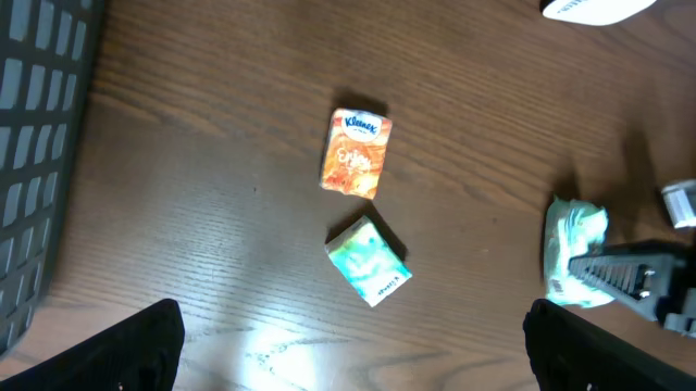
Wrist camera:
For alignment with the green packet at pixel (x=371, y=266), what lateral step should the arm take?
0.8 inches right, roughly.

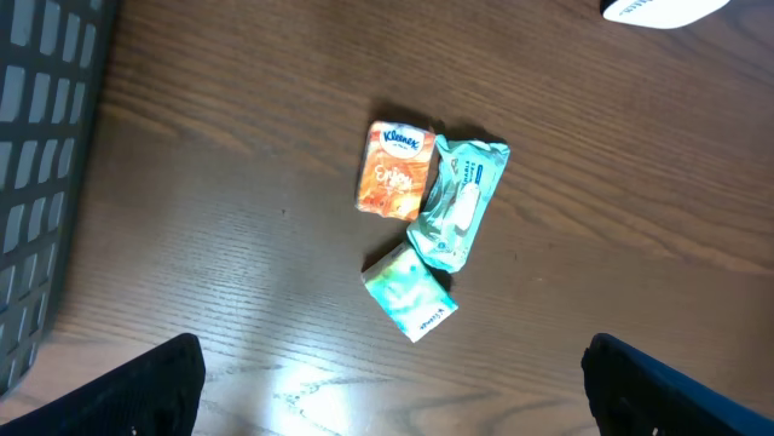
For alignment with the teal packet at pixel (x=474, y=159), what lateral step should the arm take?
2.7 inches right, roughly.

